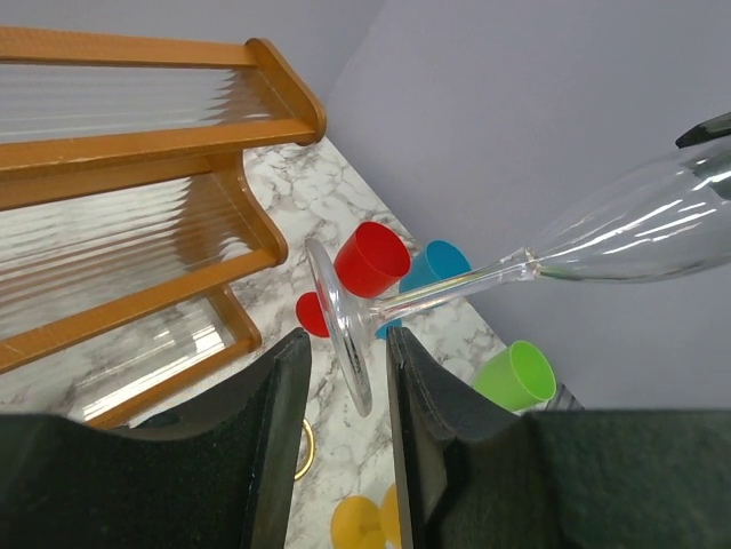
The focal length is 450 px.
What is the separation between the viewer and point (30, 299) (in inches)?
17.77

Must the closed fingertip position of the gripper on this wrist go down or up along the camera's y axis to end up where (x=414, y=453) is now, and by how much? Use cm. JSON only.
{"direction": "down", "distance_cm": 1.8}

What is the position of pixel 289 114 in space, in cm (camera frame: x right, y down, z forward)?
(-6.8, -14.0, 37.7)

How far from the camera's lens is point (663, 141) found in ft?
2.105

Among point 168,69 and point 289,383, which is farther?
point 168,69

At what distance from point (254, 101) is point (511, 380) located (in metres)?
0.436

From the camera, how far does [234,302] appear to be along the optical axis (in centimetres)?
54.2

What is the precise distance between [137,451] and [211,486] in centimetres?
2.2

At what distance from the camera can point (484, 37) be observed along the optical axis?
2.371 feet

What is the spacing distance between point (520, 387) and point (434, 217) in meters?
0.435

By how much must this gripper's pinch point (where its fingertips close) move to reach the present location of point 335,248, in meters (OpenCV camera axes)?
(-0.051, -0.071, 0.602)

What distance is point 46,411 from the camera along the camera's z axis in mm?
415

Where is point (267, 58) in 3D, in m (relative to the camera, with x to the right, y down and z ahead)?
(-0.087, -0.188, 0.378)

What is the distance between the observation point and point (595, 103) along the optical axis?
2.205ft

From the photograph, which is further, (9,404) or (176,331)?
(176,331)

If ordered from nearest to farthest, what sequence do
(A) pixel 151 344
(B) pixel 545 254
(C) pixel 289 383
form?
(C) pixel 289 383, (B) pixel 545 254, (A) pixel 151 344

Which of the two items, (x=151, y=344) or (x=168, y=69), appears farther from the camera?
(x=151, y=344)

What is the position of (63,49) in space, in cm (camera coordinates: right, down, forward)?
(-19.0, -14.3, 27.5)

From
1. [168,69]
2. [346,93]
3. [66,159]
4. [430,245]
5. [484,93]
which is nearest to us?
[66,159]

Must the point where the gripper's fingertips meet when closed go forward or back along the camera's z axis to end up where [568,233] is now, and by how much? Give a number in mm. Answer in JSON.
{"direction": "forward", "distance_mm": 43}

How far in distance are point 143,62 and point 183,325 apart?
311 millimetres

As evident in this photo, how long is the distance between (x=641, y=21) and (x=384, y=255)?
478mm

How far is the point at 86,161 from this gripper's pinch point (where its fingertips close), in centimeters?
19.3

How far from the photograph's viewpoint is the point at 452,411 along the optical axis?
0.079 metres

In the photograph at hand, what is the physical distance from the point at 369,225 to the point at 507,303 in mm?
433

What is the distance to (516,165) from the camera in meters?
0.773

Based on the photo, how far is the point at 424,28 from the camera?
2.524ft
